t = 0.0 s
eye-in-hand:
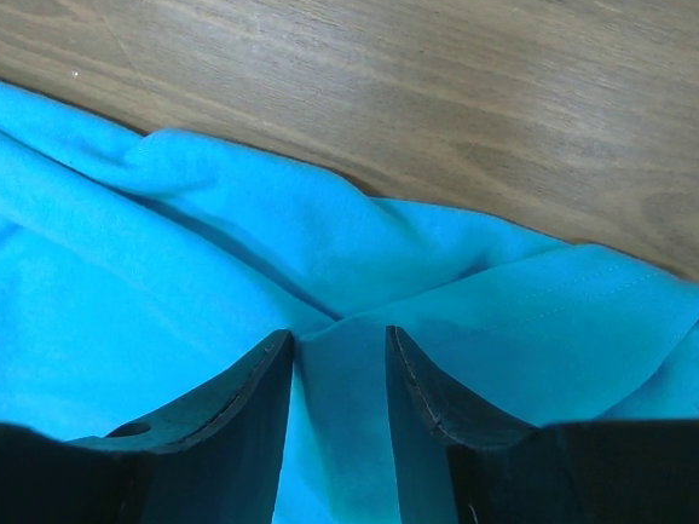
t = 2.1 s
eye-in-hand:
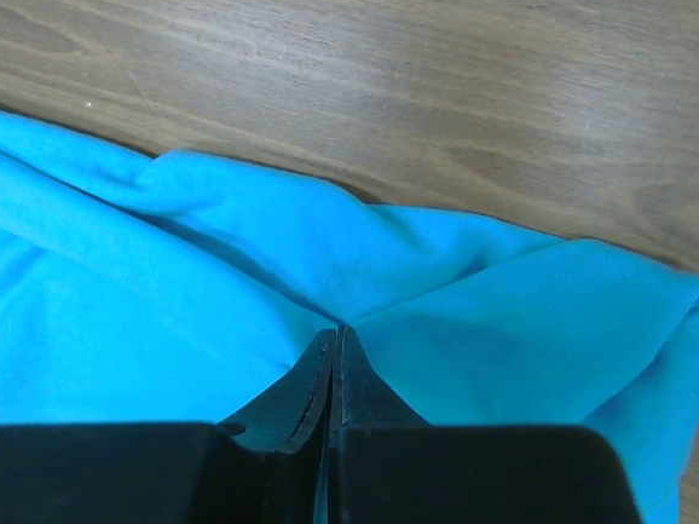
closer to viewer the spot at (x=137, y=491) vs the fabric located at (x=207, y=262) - the spot at (x=137, y=491)
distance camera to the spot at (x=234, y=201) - 17.6 cm
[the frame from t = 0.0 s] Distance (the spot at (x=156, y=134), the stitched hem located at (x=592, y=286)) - 15.1 cm
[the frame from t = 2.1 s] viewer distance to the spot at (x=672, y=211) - 14.3 cm
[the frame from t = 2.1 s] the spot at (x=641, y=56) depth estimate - 13.5 cm
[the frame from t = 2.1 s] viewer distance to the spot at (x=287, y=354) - 18.1 cm
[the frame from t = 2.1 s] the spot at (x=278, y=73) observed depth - 16.4 cm
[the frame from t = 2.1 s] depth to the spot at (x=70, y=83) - 18.8 cm
